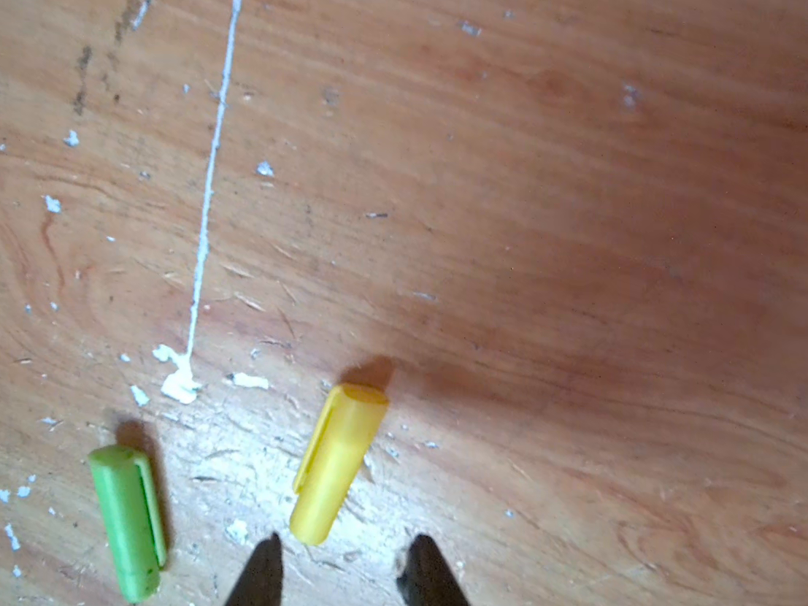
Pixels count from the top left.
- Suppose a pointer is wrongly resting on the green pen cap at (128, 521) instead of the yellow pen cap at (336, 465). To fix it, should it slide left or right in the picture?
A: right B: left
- A
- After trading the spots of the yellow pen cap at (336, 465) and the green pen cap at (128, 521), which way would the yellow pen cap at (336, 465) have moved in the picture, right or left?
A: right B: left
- B
